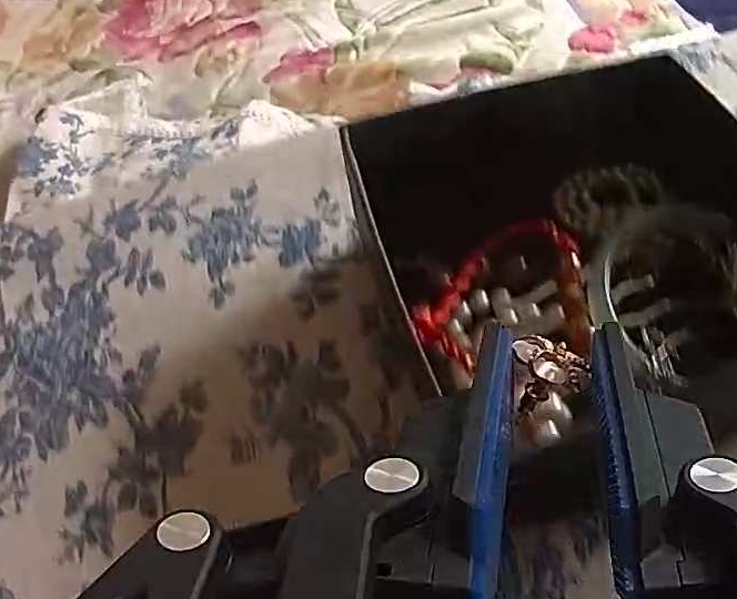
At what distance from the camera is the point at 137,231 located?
285 mm

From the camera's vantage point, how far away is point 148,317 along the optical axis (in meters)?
0.257

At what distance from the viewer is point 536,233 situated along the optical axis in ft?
0.739

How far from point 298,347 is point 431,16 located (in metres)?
0.785

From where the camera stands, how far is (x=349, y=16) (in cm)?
93.6

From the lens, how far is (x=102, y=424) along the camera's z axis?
231mm

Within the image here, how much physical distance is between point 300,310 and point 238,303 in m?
0.025

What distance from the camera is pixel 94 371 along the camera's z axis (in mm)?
243

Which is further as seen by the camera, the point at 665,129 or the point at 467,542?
the point at 665,129

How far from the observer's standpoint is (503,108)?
226 mm

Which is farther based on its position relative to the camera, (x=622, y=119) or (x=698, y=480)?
(x=622, y=119)

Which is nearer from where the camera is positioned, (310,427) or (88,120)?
(310,427)

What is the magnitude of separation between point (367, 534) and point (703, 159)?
0.668 ft

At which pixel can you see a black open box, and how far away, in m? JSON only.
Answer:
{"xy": [445, 186], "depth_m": 0.243}

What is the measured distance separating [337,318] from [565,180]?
10.3cm

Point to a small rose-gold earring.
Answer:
[545, 372]

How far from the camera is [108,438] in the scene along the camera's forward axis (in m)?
0.227

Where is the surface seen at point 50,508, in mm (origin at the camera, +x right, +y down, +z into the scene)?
(-113, 75, 212)

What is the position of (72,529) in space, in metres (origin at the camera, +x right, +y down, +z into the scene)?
(-0.103, 0.079, 0.207)
